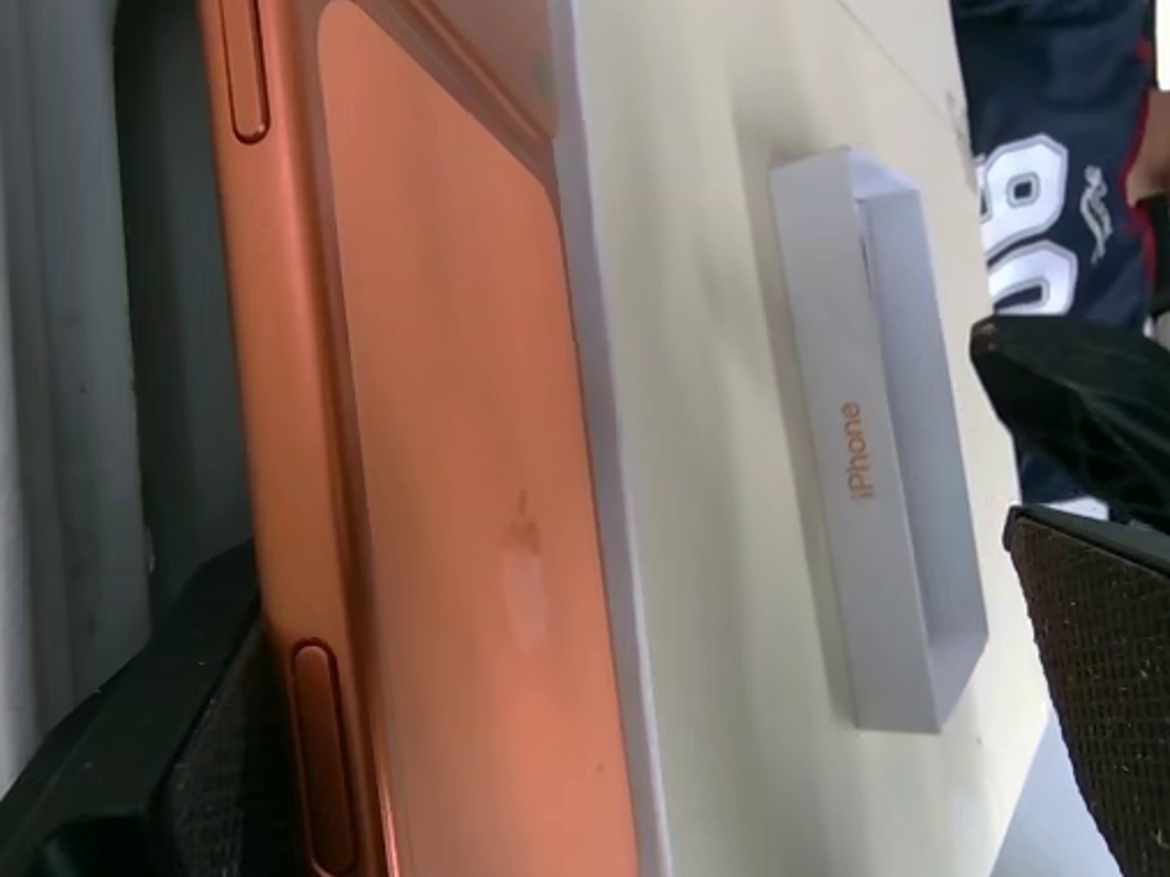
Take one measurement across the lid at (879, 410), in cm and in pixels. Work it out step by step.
True size ≈ 18.7 cm
Edge pixels: (838, 151), (931, 732)
Apparent size = √((931 − 838)² + (732 − 151)²) = 588 px
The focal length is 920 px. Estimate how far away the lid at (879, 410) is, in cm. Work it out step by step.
Depth = focal length × true size / apparent size = 920 × 18.7 / 588 = 29.3 cm
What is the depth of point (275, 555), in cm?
7.1
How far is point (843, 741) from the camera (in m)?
0.285
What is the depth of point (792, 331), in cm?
29.0
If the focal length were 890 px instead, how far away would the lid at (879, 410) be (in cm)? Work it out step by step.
Depth = focal length × true size / apparent size = 890 × 18.7 / 588 = 28.3 cm
